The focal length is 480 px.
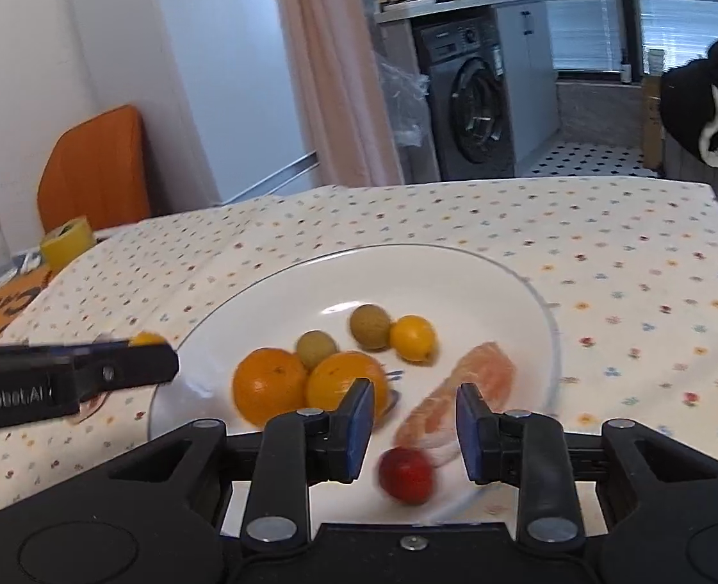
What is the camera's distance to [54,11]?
1.026 meters

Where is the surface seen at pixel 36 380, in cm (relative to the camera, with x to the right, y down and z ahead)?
(-10.3, 2.8, 12.5)

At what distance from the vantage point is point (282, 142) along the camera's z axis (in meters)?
1.160

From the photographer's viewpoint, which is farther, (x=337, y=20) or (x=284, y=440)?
(x=337, y=20)

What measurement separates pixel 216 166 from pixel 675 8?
2.350 meters

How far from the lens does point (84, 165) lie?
3.703 ft

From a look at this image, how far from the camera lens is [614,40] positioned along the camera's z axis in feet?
6.742

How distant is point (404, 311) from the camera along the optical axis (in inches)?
11.23

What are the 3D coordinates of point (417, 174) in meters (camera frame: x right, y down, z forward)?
(0.197, -0.404, 1.608)

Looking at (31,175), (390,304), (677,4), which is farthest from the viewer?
(677,4)

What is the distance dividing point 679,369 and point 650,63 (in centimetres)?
251.8

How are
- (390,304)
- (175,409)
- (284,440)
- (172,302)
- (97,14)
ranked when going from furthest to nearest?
(97,14) → (172,302) → (390,304) → (175,409) → (284,440)

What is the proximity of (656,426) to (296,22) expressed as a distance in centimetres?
119.7

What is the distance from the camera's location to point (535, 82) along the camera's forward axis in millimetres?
2116

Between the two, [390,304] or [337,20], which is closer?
[390,304]

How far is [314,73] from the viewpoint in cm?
115.3

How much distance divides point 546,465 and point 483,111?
192.3 cm

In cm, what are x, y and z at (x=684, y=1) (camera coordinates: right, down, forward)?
(160.7, -148.6, 166.9)

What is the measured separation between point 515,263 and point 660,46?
8.180ft

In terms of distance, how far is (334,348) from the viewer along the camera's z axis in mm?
259

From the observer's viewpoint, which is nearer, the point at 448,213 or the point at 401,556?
the point at 401,556

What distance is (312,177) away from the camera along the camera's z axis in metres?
1.256

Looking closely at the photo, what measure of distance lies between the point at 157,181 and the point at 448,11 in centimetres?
118.0
